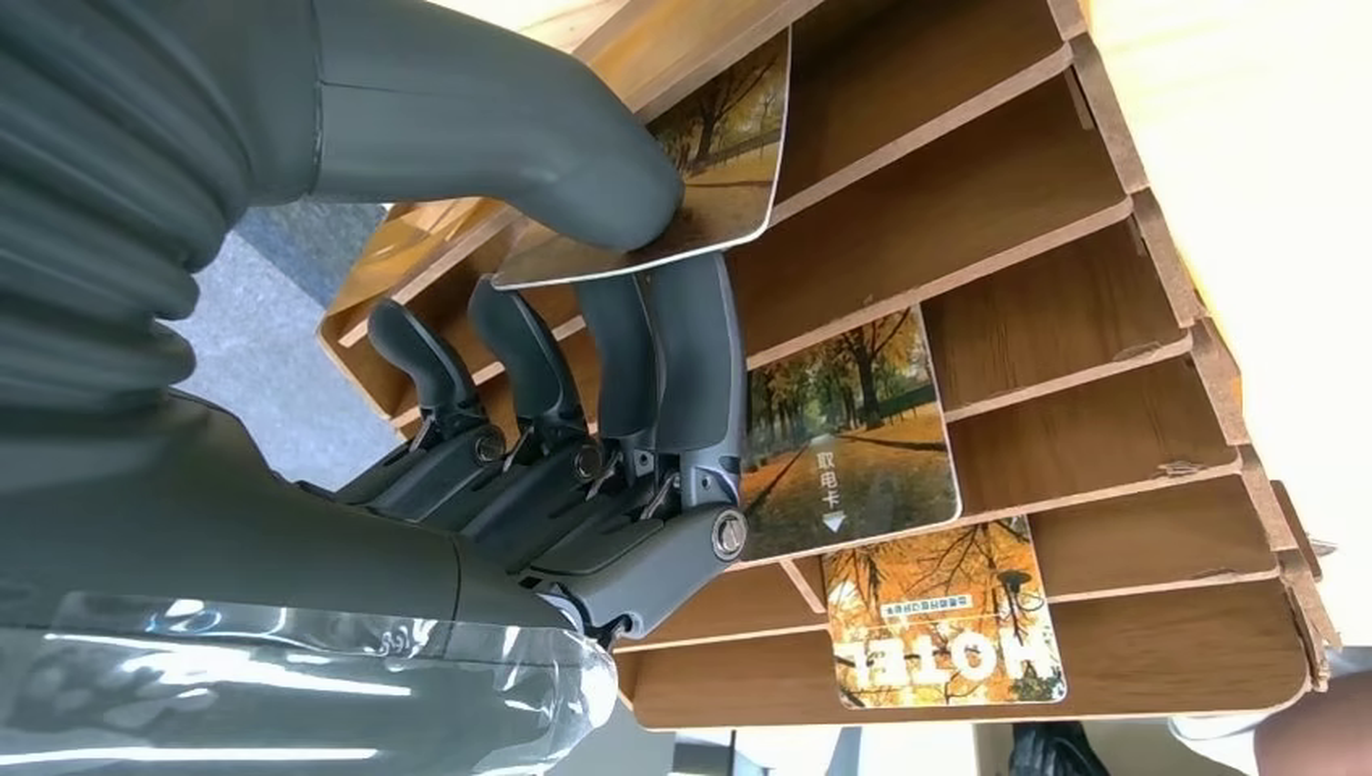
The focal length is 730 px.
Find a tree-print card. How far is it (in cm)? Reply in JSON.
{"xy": [940, 626], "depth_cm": 15.5}
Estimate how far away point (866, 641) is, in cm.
16.6
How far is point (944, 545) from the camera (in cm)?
15.9
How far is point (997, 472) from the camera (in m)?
0.143
